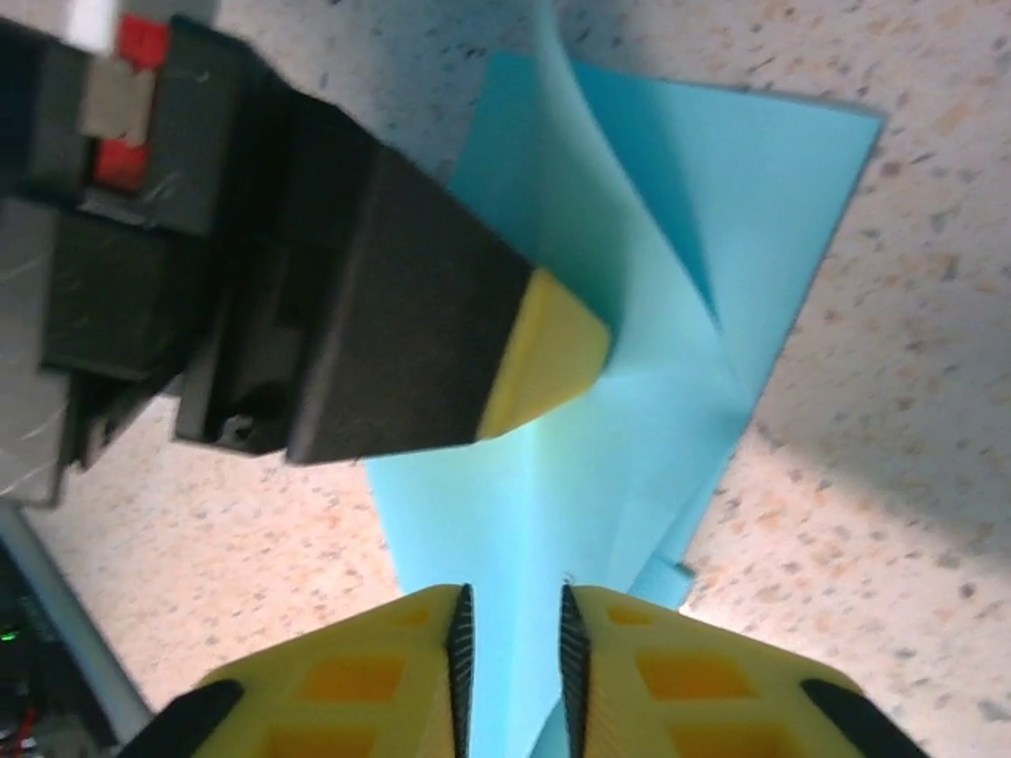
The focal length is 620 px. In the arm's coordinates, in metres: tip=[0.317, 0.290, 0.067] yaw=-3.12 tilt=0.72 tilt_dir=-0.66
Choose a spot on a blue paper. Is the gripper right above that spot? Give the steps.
Blue paper: pixel (680, 204)
Where the gripper would land: (662, 528)
Offset right in the picture ≈ 0.005 m
Offset up in the picture ≈ 0.073 m
Picture right, in the arm's axes = (cos(yaw), sin(yaw)) = (cos(-3.12), sin(-3.12)) = (-1.000, -0.022)
Picture up, in the arm's axes = (-sin(yaw), cos(yaw)) = (0.022, -1.000)
Move = offset right × picture right + offset up × picture up = 0.005 × (-1.000, -0.022) + 0.073 × (0.022, -1.000) = (-0.003, -0.073) m
Target = tip + move = (0.317, 0.290) + (-0.003, -0.073) = (0.314, 0.217) m
Distance to move = √((-0.003)² + (-0.073)²) = 0.073 m
Lined up (within 0.02 m)? 0.073 ≥ 0.02, so no
